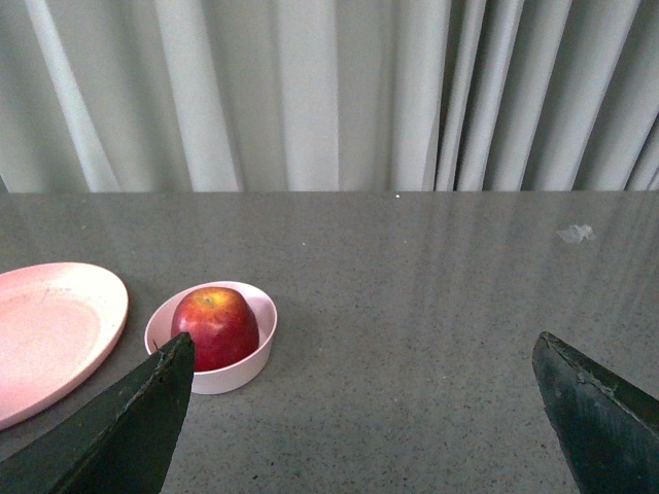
pixel of the plate = <51, 329>
distance from camera to the bowl (meters) = 0.367
straight-line distance point <229, 153> to point <240, 47> (meters) = 0.166
lens-to-small pale scrap distance (meters) = 0.605
apple position in the image = <214, 325>
